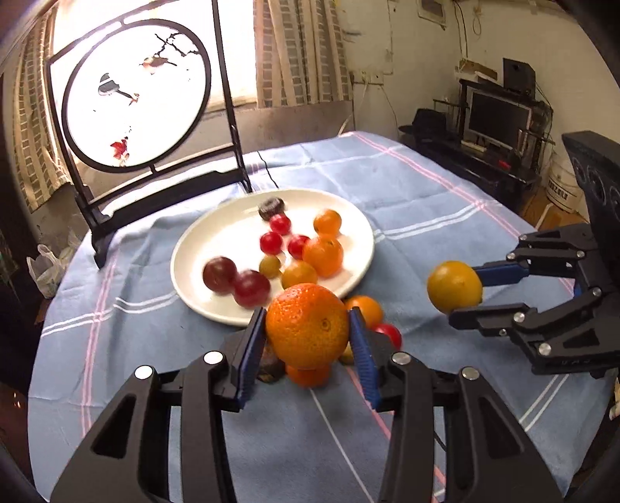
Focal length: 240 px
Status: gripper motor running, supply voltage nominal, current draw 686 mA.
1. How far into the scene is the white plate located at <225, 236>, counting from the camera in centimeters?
34.4
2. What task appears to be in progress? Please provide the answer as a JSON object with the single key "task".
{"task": "picking up and moving fruit-like objects at a table with a plate"}
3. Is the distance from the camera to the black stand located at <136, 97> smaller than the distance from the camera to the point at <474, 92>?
yes
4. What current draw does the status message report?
The reported current draw is 686 mA.
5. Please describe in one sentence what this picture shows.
The picture shows two black robotic grippers holding fruit-like objects over a table with a blue striped cloth, on which there is a white plate bearing more of them.
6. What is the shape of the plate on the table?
The plate is round.
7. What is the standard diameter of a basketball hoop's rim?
18 inches (about 46 cm)
